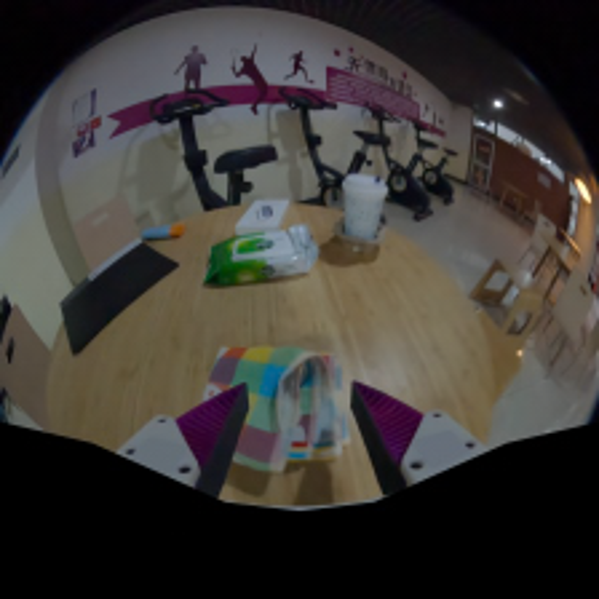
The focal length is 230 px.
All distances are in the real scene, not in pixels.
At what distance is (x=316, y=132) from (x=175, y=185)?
161.1 centimetres

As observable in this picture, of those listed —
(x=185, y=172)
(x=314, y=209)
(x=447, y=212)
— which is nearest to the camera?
(x=314, y=209)

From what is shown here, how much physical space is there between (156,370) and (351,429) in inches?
10.63

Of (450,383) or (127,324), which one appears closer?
(450,383)

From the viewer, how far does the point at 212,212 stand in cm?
67.3

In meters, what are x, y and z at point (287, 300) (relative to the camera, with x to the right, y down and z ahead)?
(-0.020, 0.003, 0.379)

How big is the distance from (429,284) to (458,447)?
40.5 cm

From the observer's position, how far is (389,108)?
2.439m

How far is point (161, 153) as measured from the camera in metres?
1.306

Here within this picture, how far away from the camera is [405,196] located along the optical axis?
2.722 metres

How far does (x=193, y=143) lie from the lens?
115.5 cm

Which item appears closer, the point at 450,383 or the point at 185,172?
the point at 450,383

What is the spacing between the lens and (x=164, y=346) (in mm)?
308

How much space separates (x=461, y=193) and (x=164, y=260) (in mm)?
6116

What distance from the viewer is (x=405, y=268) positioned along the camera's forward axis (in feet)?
1.462

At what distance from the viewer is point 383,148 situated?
97.48 inches

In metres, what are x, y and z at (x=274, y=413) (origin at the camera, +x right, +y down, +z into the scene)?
(-0.023, 0.103, 0.192)

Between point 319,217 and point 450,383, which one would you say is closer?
point 450,383

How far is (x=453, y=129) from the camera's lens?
378.2cm

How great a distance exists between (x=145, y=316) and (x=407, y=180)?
311.0 cm

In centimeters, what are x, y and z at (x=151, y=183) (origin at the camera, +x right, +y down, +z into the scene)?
(-117.8, -91.5, 140.0)

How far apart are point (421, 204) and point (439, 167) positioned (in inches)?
54.84

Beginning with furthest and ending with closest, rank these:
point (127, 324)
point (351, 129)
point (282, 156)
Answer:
point (351, 129) → point (282, 156) → point (127, 324)
